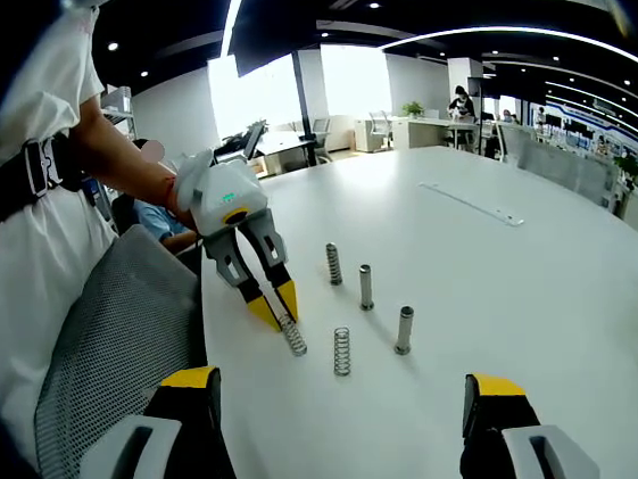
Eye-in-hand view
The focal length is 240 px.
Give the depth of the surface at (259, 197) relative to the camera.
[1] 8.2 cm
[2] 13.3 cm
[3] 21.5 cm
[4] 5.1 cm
3
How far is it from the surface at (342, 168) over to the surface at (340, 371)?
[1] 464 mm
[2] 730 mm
2
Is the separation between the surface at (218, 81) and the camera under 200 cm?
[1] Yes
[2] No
2
